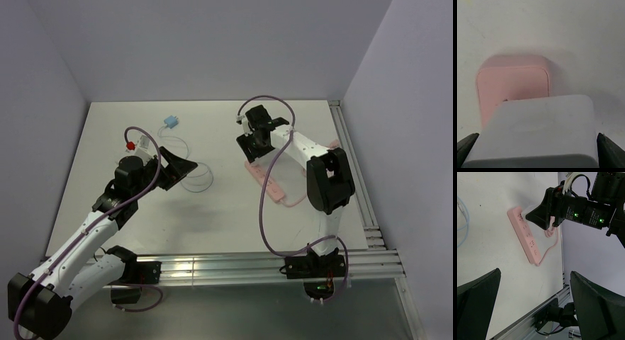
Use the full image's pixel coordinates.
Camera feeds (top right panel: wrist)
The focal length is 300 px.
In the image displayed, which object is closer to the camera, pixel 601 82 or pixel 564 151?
pixel 564 151

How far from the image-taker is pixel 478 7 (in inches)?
7.22

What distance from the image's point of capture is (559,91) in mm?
207

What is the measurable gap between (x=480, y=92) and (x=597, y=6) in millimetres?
90

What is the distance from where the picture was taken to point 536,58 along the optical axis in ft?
0.61

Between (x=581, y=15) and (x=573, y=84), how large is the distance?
0.153 ft

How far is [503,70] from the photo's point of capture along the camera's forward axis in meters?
0.17

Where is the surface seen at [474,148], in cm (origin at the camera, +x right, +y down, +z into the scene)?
(-2.7, 2.6, 11.7)

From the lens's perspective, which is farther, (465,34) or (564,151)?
(465,34)

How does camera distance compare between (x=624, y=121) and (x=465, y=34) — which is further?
(x=624, y=121)

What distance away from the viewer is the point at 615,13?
7.41 inches

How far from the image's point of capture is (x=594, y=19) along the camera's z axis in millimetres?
189

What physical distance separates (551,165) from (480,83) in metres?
0.08

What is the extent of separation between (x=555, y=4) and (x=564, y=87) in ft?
0.18

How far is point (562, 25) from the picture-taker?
18.9 centimetres

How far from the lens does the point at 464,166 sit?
11.1 centimetres

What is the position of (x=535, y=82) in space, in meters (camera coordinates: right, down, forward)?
(-0.003, -0.001, 0.172)
